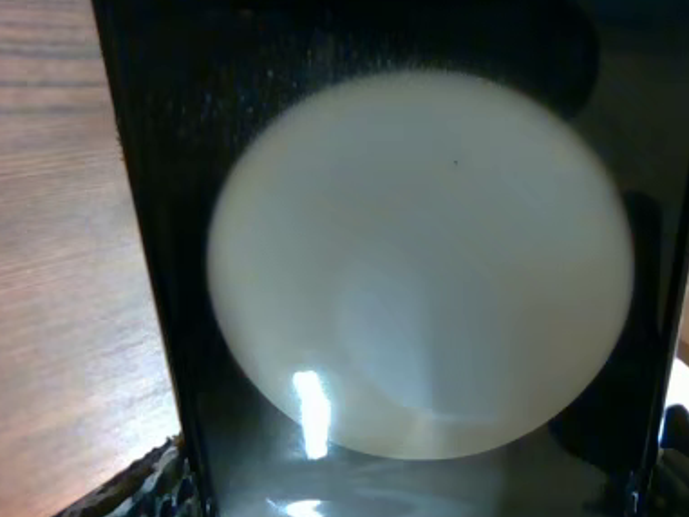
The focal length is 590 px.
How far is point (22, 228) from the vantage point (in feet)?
0.86

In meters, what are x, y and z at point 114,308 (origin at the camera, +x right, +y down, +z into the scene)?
(-0.113, 0.025, 0.314)

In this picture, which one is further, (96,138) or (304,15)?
(96,138)

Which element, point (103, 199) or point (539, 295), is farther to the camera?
point (103, 199)

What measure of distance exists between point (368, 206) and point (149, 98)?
2.9 cm

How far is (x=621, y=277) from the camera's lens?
0.07 metres

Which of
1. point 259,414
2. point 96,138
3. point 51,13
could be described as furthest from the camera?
point 96,138

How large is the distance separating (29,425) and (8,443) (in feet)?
0.04

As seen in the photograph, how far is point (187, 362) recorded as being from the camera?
0.09 m

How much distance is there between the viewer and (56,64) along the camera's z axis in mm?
235

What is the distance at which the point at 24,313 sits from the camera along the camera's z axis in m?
0.29

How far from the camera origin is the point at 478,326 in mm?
79

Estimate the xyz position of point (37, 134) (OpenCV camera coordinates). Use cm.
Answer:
(-11.6, -4.7, 24.5)

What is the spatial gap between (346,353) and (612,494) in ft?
0.16

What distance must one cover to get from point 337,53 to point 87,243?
243mm

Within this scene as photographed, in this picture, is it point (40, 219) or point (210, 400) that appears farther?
point (40, 219)

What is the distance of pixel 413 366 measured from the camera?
0.267ft

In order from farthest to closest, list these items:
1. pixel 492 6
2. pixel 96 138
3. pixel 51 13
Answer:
pixel 96 138 → pixel 51 13 → pixel 492 6

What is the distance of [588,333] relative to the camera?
0.08 m

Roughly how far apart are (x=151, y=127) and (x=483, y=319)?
0.159ft

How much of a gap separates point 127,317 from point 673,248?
0.971ft

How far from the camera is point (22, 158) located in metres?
0.25

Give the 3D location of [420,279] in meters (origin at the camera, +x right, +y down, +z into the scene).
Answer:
(0.010, 0.003, 0.077)
